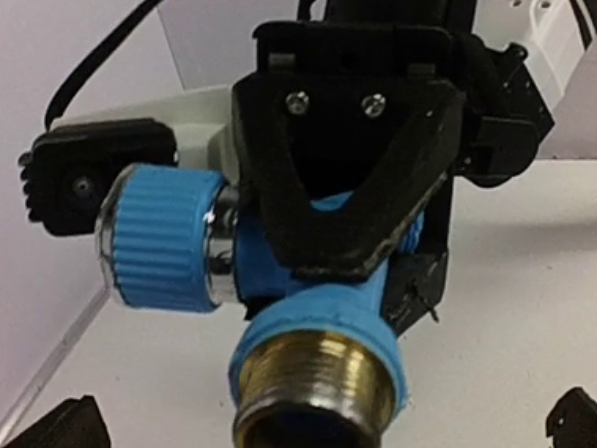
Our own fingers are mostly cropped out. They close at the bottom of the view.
Q: camera view, up or down, to get the fingers pointed at the lt-blue faucet @ (298,321)
A: up
